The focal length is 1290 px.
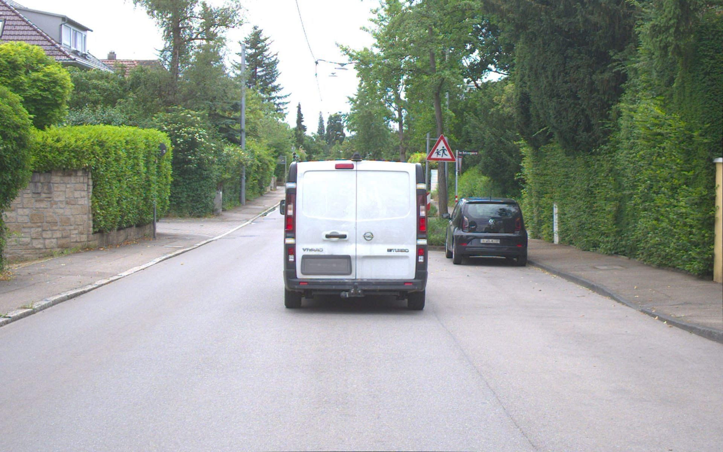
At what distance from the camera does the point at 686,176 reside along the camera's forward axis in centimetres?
2260

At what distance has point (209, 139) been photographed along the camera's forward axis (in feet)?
178

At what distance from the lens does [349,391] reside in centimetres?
979

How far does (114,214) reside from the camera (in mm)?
31670

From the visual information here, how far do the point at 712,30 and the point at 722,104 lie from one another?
4.29ft

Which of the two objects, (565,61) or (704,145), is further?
(565,61)

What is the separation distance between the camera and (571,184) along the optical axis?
34986mm

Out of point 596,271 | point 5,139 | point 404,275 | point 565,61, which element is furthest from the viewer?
point 565,61

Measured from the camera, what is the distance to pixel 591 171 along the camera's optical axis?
103ft

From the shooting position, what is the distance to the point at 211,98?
59400 mm

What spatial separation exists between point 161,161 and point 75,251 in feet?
29.2

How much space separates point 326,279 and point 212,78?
43.8 meters

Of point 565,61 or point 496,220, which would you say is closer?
point 496,220

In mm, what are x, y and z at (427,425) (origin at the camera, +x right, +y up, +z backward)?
(451, -1322, -8436)

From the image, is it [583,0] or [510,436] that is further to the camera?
[583,0]

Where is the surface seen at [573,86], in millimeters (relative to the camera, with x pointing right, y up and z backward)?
(4899, 3066, -29429)

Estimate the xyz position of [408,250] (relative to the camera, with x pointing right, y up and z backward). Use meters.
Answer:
(0.60, -0.35, -15.67)

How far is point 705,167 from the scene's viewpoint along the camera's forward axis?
70.9ft

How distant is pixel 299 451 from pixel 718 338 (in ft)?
26.6

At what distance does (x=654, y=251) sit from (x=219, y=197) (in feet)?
108

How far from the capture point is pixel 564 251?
30.6m

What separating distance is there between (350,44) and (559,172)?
25.7 metres

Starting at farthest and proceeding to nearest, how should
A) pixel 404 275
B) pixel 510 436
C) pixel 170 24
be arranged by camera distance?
pixel 170 24 > pixel 404 275 > pixel 510 436
